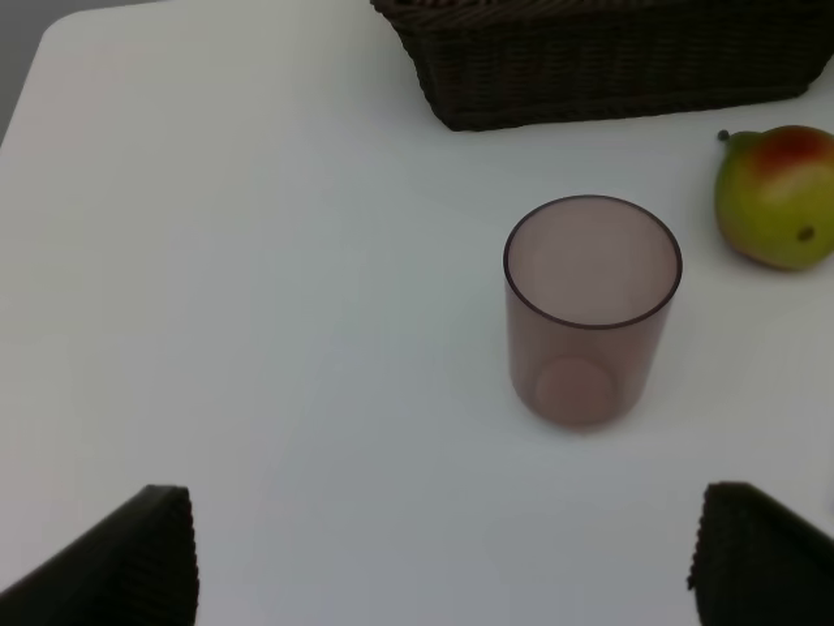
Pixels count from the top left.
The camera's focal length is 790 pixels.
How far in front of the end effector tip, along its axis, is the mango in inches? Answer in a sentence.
Along the gripper's pointing direction, the mango lies ahead of the fingertips by 9.6 in.
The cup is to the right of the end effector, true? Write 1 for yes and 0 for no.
1
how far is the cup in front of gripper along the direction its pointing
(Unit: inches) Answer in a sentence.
The gripper's remaining advance to be level with the cup is 8.3 in.
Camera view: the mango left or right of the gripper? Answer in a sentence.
To line up with the mango, the gripper must shift right.
